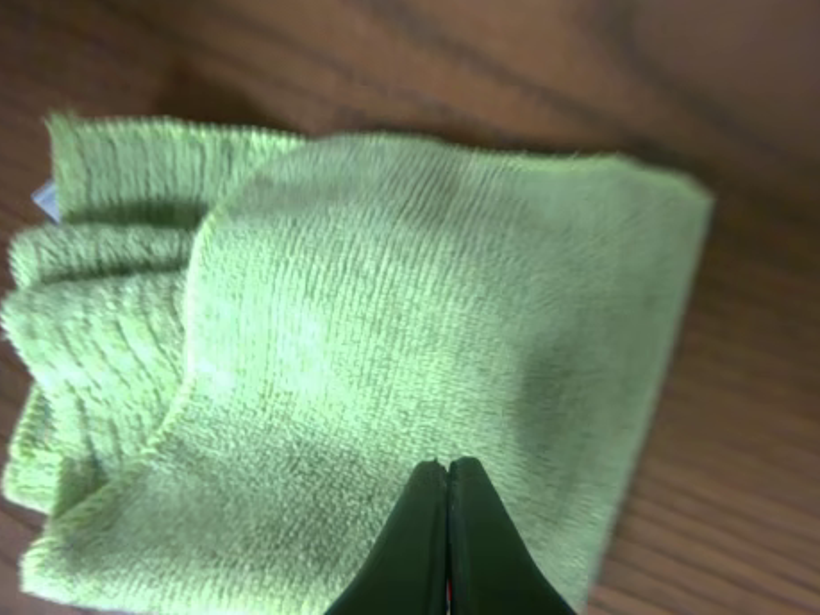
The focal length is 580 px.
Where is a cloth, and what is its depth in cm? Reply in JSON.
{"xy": [308, 313], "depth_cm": 13.5}
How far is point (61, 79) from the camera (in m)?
0.19
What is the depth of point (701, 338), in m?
0.16
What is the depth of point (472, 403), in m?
0.14
